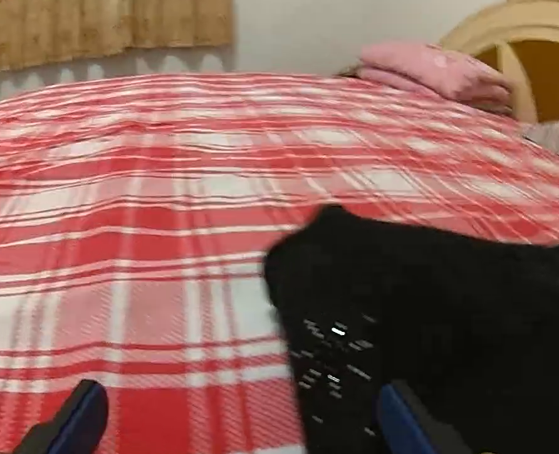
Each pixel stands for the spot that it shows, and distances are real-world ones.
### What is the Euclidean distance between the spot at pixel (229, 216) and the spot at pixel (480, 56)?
1715 mm

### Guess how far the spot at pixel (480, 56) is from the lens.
1466 mm

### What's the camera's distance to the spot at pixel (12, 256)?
225 mm

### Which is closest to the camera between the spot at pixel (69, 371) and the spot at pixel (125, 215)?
The spot at pixel (69, 371)

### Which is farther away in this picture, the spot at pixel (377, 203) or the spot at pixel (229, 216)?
The spot at pixel (377, 203)

